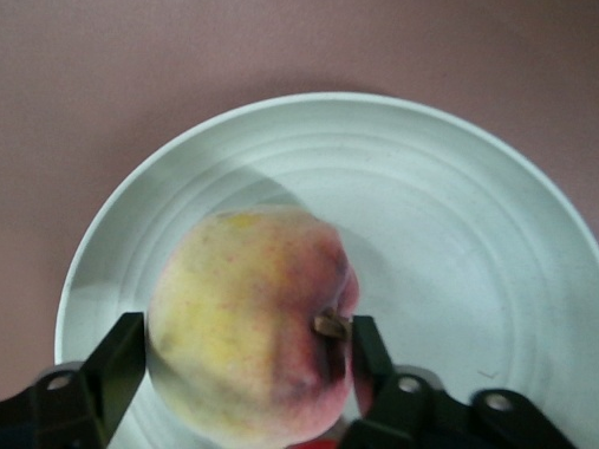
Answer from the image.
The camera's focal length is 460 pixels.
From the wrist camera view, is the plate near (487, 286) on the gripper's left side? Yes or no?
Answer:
no
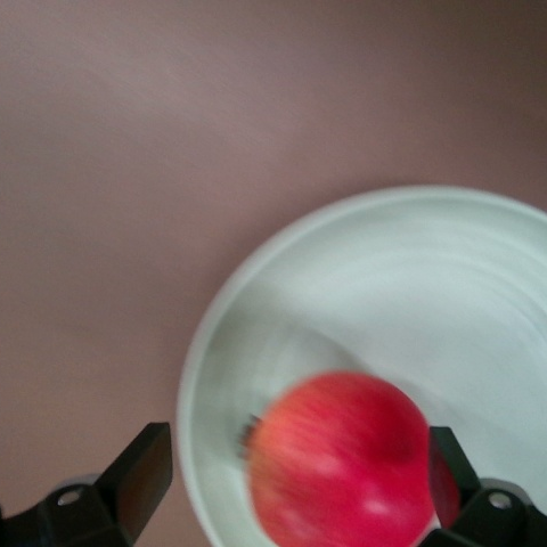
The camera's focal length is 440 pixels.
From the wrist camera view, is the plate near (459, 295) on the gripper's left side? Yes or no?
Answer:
no
